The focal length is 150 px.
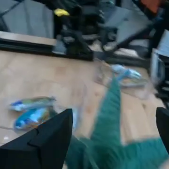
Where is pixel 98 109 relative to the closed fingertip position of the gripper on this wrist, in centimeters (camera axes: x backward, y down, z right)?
(-38.2, 6.1, 2.5)

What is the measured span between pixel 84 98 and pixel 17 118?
0.688 feet

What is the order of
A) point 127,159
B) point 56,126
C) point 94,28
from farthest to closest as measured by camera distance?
1. point 94,28
2. point 127,159
3. point 56,126

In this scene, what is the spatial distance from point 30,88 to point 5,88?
74 millimetres

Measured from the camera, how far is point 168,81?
78.2cm

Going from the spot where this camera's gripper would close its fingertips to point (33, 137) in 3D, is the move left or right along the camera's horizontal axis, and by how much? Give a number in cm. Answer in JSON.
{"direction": "left", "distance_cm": 4.3}

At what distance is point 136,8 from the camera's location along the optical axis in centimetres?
444.1

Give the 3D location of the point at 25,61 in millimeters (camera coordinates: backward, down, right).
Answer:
(-641, -92, -236)

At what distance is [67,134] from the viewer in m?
0.094

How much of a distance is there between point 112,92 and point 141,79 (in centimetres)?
19.0

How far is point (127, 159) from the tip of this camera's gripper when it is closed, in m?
0.319

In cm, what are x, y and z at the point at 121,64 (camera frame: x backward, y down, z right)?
(-72.7, -9.7, 18.0)

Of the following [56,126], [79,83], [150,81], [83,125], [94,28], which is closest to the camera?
[56,126]

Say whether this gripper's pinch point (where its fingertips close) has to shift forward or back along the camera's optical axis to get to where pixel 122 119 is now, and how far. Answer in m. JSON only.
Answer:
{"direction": "forward", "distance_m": 0.363}

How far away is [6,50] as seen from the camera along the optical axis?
683 millimetres

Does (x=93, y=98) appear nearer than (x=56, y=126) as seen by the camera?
No

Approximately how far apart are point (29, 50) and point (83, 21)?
1.045 feet

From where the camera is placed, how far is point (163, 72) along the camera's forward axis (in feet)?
2.198

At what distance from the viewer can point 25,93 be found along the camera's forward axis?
1.663 ft

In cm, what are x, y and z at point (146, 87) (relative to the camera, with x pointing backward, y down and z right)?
(-61.5, 1.5, 26.1)

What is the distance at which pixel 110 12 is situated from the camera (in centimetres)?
112.0

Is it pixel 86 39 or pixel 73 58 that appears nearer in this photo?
pixel 86 39

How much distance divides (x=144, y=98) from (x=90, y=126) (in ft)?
0.835

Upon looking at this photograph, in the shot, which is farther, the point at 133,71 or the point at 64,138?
the point at 133,71

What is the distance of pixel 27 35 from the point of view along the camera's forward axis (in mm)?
809

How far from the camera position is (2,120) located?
1.379 ft

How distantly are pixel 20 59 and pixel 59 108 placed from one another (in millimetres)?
306
